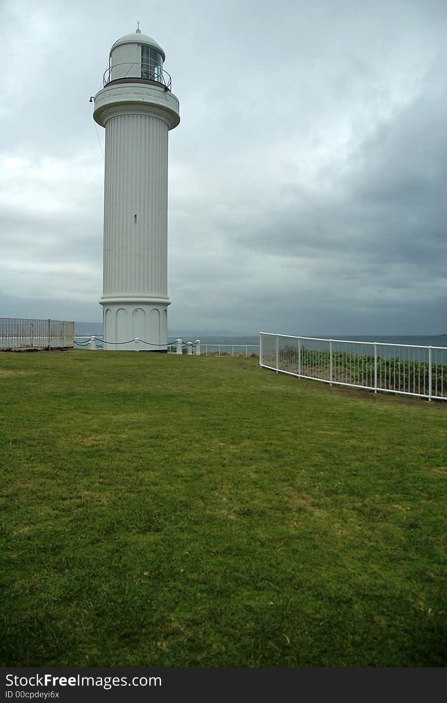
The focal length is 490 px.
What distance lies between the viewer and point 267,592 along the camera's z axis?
10.3 ft

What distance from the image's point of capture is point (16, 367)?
1398cm

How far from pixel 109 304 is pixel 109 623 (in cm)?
2221

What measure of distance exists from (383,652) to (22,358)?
15860mm

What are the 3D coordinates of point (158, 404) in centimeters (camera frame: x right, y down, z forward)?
(-122, 99, 916)

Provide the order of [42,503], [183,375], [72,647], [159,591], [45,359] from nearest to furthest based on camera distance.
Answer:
[72,647], [159,591], [42,503], [183,375], [45,359]

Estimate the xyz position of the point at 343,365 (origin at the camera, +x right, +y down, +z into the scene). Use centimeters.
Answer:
(328, 38, 1333)

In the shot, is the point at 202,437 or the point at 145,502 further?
the point at 202,437

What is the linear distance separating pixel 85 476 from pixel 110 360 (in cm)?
1179

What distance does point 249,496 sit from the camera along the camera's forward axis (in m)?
4.71

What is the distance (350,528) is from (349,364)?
9.35 m

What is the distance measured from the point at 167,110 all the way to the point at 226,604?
80.6 feet

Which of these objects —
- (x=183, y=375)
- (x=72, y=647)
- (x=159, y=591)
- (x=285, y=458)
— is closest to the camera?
(x=72, y=647)

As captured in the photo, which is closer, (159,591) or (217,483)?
(159,591)

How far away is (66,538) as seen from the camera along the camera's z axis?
3787mm

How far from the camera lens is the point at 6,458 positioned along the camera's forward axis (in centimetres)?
552

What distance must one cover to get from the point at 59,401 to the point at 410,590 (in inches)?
282

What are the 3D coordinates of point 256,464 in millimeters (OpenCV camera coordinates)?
(386, 1312, 5641)

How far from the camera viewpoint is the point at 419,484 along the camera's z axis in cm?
512

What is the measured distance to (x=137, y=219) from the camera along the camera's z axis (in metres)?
23.5

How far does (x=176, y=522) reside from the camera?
4.11m

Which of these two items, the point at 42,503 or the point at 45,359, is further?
the point at 45,359

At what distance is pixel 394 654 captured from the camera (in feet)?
8.63
